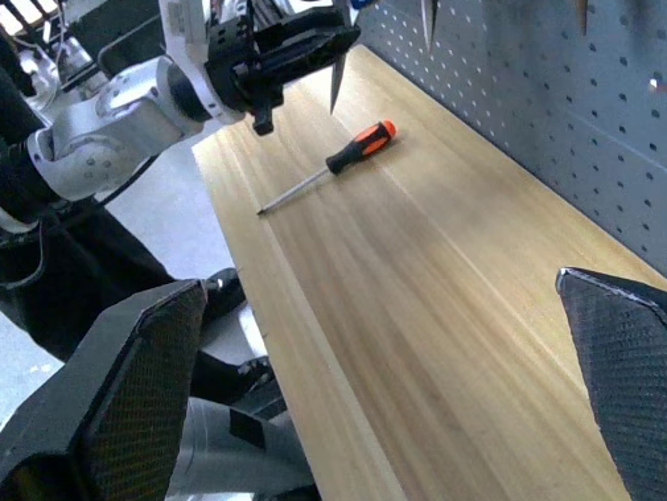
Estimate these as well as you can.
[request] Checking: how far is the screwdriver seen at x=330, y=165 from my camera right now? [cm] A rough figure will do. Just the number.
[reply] 59
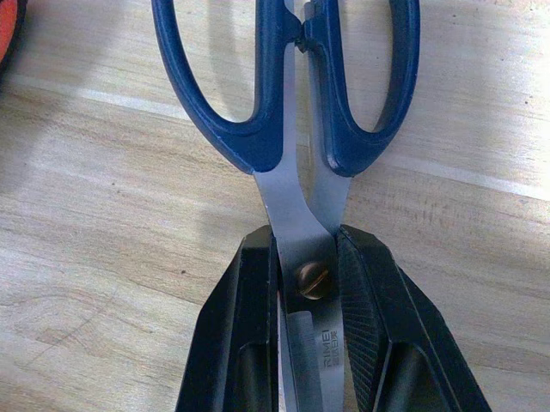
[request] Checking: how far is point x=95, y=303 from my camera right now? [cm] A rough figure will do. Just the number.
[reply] 11
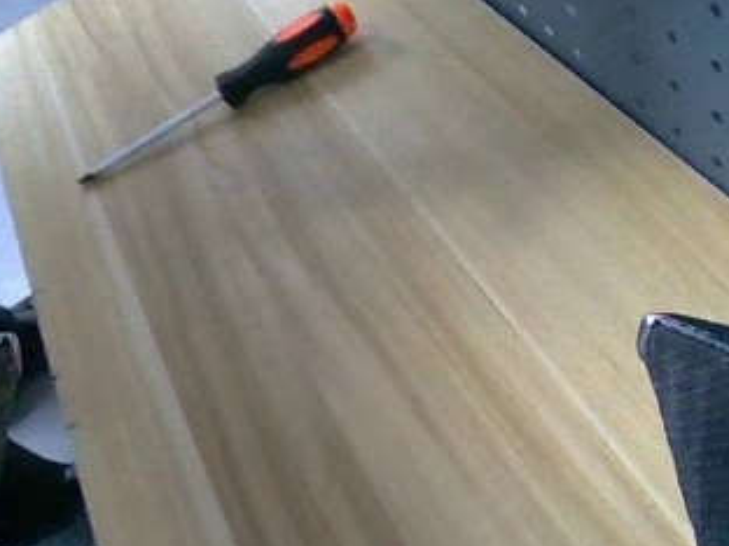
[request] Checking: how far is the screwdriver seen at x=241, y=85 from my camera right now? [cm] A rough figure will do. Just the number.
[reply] 52
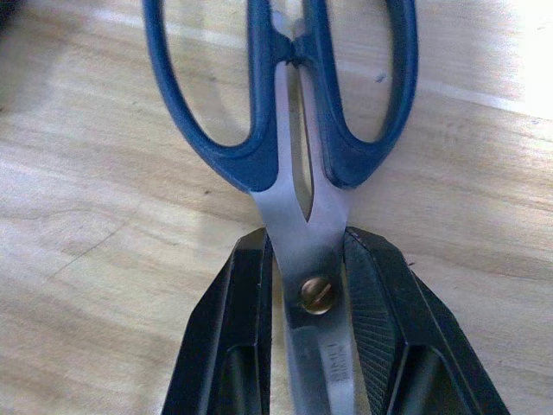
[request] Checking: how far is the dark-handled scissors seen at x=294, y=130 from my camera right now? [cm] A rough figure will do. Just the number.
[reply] 10
